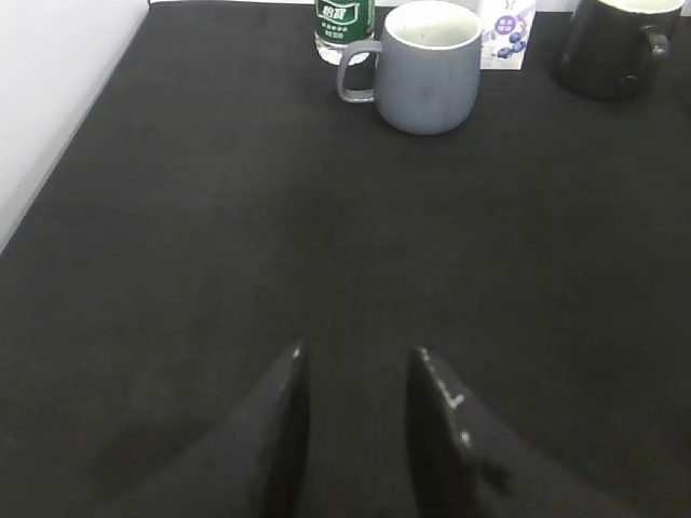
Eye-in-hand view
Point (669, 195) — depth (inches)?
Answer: Relative to the camera, point (669, 195) sits at a depth of 16.1 inches.
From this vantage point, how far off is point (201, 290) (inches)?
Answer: Point (201, 290) appears at a camera distance of 13.7 inches.
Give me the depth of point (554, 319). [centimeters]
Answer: The distance from the camera to point (554, 319) is 33.5 centimeters.
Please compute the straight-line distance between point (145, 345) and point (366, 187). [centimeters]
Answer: The vector from point (145, 345) to point (366, 187) has a length of 19.7 centimeters.
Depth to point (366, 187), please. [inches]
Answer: Point (366, 187) has a depth from the camera of 16.3 inches.
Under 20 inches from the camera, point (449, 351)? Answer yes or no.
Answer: yes
